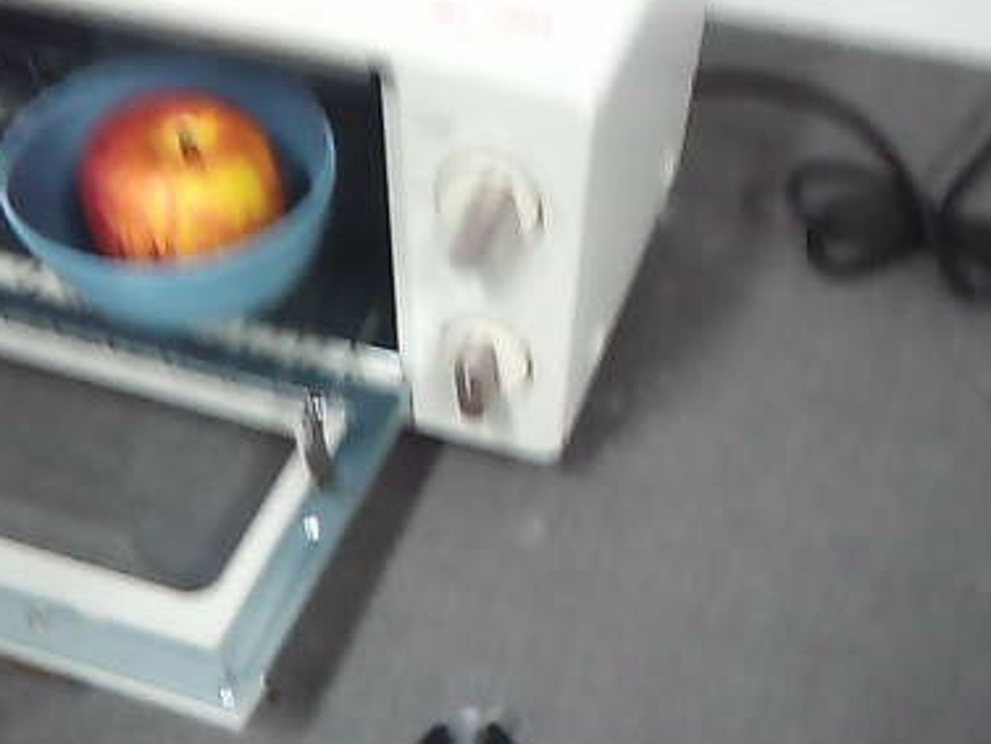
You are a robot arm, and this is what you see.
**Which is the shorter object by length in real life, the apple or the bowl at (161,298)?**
The apple

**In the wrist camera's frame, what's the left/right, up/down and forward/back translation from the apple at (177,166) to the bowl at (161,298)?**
Left: 0.5 centimetres; down: 4.6 centimetres; back: 0.1 centimetres

